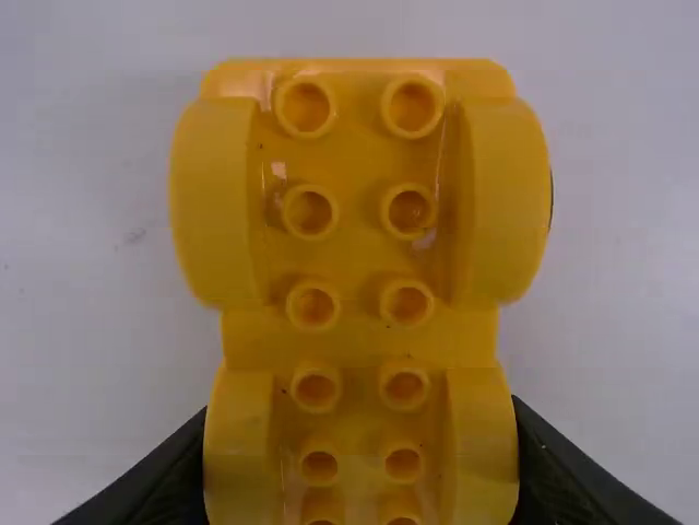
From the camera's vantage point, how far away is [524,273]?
7.1cm

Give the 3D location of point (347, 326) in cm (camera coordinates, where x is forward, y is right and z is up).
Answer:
(8.2, -0.2, -1.1)

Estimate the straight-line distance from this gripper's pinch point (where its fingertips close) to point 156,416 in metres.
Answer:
0.068

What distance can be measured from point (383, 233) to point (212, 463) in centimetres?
5.1

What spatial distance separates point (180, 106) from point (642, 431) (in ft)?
0.500

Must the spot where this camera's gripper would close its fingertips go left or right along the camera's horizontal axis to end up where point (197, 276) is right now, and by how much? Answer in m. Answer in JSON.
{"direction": "left", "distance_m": 0.027}

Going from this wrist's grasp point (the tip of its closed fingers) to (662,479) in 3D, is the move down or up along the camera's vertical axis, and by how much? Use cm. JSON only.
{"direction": "down", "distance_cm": 2.6}

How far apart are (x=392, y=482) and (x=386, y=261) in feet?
0.148

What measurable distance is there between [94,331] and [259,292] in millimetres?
76

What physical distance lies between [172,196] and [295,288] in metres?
0.026

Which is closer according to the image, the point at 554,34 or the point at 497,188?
the point at 497,188

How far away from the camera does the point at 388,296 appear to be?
0.078 meters

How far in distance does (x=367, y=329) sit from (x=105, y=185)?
0.082 metres

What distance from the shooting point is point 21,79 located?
10.8 cm

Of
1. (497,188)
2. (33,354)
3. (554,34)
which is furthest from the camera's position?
(33,354)

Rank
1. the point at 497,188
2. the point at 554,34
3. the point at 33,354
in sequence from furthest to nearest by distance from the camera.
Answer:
the point at 33,354 > the point at 554,34 > the point at 497,188

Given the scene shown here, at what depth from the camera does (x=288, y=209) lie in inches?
2.88

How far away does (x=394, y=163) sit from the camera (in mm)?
75

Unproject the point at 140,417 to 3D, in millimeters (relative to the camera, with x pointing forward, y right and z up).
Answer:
(125, -65, -44)

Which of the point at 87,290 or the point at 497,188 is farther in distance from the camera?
the point at 87,290

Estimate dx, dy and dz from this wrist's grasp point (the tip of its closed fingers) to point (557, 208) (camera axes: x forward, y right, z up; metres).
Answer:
(0.013, 0.050, 0.049)

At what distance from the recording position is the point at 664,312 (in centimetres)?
11.2

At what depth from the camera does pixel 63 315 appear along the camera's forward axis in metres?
0.120

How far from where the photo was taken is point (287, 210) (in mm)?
73

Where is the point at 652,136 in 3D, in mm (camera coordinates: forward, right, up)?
(104, 72, 32)

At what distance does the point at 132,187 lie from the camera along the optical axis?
0.112 metres
